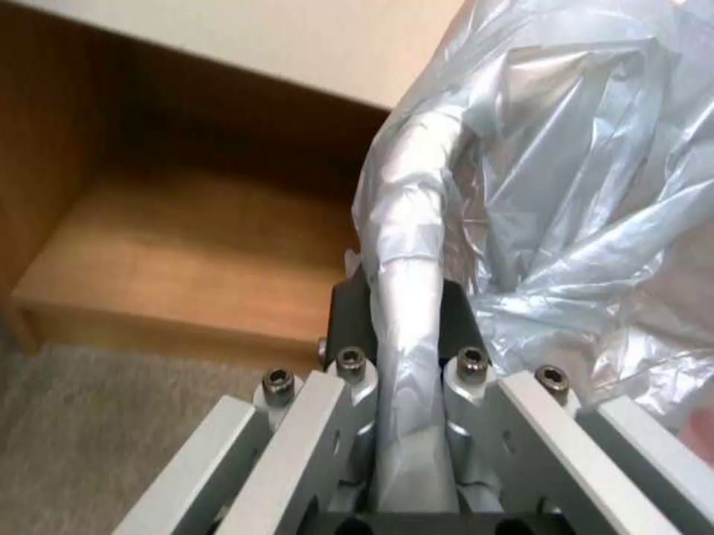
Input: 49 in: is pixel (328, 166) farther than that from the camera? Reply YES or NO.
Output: NO.
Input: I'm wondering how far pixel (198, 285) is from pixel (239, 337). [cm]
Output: 6 cm.
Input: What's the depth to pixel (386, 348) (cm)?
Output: 10 cm.
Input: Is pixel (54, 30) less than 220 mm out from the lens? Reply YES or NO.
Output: NO.
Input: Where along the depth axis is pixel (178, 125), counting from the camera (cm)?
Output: 52 cm.
